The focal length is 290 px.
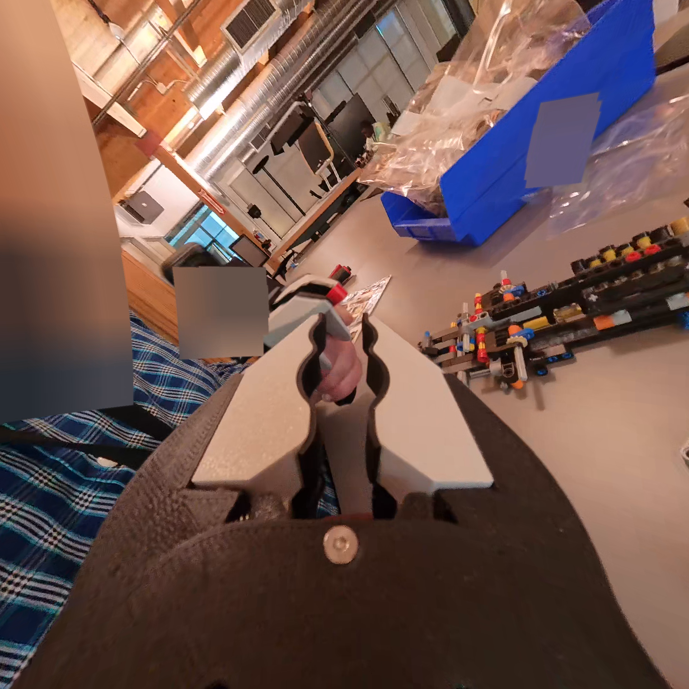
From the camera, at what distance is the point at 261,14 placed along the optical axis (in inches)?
134.49

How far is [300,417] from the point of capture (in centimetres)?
7.8

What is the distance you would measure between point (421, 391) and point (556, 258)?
26.1cm

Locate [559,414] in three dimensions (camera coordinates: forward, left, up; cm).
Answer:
(17.6, -13.1, -4.3)

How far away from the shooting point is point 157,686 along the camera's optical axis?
3.6 centimetres

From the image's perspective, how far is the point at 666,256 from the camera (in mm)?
164

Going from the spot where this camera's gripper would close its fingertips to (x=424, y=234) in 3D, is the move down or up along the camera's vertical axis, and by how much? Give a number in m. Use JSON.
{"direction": "up", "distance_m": 0.149}

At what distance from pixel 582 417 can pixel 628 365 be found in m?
0.041

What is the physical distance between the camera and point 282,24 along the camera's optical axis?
363.0cm

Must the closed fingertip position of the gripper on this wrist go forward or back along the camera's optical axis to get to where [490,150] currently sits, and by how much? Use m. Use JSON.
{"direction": "forward", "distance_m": 0.165}

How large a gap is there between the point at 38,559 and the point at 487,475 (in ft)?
0.583

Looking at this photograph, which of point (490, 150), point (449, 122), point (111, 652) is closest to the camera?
point (111, 652)

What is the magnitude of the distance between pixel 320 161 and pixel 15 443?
235.8cm

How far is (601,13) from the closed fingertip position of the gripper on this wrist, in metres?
0.495

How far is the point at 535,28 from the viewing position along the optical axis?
336 millimetres

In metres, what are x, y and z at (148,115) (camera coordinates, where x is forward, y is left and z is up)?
(4.044, 2.739, 3.201)

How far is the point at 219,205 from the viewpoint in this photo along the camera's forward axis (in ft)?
15.076

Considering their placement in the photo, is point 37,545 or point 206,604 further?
point 37,545

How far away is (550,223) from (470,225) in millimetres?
81

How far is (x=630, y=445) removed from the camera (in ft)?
0.474

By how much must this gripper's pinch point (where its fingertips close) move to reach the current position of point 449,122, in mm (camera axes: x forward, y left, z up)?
(232, -139, 280)

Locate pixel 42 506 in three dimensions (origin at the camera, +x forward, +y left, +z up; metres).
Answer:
(0.132, 0.138, -0.074)

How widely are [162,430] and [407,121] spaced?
0.520 metres

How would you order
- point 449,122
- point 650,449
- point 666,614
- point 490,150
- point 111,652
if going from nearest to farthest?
point 111,652, point 666,614, point 650,449, point 490,150, point 449,122

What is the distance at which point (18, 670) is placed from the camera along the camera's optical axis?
0.101 m

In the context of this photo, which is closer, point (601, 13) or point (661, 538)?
point (661, 538)

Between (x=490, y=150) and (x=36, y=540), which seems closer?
(x=36, y=540)
